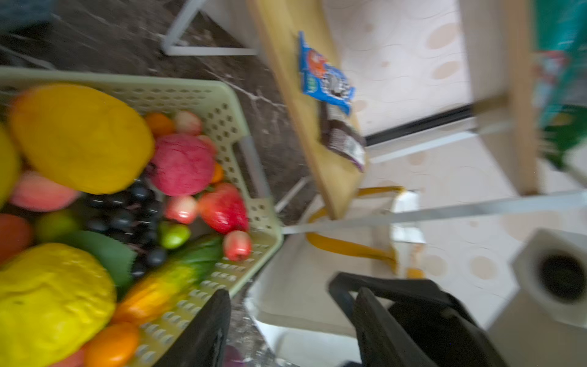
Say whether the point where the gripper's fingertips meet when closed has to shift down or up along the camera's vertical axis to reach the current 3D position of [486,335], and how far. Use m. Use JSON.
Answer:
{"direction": "down", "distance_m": 0.036}

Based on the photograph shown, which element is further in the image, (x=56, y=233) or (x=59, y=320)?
(x=56, y=233)

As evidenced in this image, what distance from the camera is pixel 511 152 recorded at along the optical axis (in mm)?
166

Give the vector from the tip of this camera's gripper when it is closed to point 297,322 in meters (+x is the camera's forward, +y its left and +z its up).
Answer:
(0.182, -0.009, -0.124)

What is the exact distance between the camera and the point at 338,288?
5.44 inches

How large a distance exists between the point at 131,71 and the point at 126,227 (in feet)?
0.587

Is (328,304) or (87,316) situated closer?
(87,316)

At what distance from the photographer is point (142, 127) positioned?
156 mm

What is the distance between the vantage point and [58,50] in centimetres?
20.1

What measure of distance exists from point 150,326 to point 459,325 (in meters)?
0.250

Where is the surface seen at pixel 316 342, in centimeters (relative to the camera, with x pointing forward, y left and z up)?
(30.1, -3.7, -21.9)

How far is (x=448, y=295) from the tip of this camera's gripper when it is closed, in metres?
0.133

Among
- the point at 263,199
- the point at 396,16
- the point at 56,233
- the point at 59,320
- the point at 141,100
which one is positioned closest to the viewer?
the point at 59,320

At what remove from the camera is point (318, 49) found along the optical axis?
29.1 centimetres

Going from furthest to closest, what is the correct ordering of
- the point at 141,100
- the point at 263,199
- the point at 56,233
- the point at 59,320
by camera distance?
the point at 263,199
the point at 141,100
the point at 56,233
the point at 59,320

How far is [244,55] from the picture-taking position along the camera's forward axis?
0.410 m

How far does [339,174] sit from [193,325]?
0.241 metres

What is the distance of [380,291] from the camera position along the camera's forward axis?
5.28 inches

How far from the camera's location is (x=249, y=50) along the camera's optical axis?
419mm

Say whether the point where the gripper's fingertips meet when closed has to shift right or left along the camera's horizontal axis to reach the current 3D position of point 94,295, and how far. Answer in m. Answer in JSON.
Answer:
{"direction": "left", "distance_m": 0.135}

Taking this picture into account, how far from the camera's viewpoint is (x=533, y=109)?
0.139m

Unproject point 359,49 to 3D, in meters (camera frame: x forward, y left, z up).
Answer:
(0.458, -0.152, 0.280)

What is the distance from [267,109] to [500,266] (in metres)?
0.721

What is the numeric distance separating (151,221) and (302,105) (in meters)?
0.205

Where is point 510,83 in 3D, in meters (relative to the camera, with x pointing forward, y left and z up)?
(0.141, -0.151, 0.065)

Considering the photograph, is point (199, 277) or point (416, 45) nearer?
point (199, 277)

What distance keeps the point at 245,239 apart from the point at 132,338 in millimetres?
126
